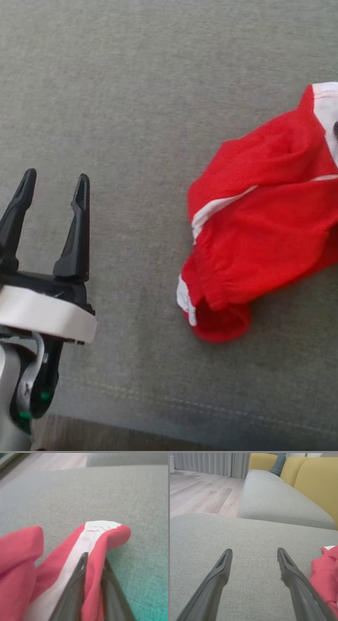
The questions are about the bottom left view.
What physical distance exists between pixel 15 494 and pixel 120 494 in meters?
0.285

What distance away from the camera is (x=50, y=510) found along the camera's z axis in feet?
0.680

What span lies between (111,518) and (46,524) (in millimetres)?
104

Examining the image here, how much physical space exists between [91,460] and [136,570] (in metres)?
0.458

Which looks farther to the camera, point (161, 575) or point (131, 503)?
point (131, 503)

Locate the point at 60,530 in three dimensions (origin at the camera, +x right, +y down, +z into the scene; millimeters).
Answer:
(-33, -9, 166)

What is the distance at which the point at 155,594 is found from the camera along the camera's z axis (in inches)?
3.23

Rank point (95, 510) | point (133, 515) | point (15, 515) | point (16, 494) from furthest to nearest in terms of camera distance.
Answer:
point (16, 494), point (15, 515), point (95, 510), point (133, 515)

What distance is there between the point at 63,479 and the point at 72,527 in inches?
6.75

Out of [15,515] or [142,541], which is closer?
[142,541]

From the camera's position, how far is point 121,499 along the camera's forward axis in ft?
0.527

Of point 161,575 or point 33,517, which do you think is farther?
point 33,517

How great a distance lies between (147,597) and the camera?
3.26 inches

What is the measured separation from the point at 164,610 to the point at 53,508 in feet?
0.667

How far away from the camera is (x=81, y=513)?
174mm

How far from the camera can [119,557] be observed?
0.111 m

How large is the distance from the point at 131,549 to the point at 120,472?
0.545 feet

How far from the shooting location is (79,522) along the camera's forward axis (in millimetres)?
162

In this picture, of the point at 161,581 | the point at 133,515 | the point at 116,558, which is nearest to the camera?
the point at 161,581

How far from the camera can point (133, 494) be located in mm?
159

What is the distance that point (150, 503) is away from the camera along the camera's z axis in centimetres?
13.9

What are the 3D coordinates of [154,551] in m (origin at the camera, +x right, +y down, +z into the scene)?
(0.066, 0.013, 0.102)

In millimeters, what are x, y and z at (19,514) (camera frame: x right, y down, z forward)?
(-131, -45, 244)
